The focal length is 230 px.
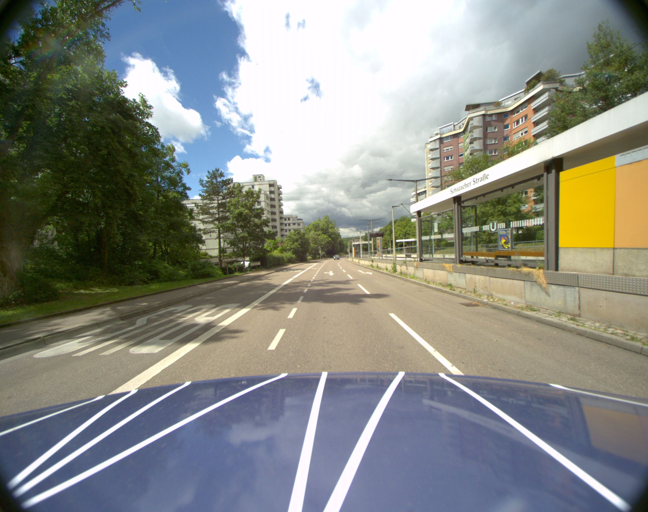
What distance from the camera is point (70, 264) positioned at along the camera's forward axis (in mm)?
14341

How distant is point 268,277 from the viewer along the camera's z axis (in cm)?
1863

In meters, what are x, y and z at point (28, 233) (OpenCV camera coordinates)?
(-11.18, -0.95, 8.56)

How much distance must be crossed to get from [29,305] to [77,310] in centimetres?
231

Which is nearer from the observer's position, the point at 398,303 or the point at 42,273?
the point at 398,303

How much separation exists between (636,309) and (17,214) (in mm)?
15554

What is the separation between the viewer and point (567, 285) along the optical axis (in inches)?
183

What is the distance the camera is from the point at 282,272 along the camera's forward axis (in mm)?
23865

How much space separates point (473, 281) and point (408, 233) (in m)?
58.9

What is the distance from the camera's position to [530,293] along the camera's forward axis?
5.46 meters

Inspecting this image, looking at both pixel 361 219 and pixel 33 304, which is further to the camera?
pixel 361 219

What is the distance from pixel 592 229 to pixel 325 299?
6.91 m

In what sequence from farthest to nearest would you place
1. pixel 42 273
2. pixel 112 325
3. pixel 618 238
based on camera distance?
pixel 42 273 → pixel 112 325 → pixel 618 238

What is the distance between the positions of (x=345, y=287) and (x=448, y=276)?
469 centimetres

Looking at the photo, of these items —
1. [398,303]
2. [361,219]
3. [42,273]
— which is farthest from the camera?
[361,219]

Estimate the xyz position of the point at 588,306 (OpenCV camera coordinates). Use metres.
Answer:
(4.94, 0.89, 4.26)

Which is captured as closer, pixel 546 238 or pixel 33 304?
pixel 546 238

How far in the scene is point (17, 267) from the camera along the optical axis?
771 centimetres

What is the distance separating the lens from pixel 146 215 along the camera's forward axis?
16.6 meters

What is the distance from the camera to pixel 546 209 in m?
4.97

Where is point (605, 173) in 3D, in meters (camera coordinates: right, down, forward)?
(4.85, -1.47, 3.94)

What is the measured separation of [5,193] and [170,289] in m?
6.07

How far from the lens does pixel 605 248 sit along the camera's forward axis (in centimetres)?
398
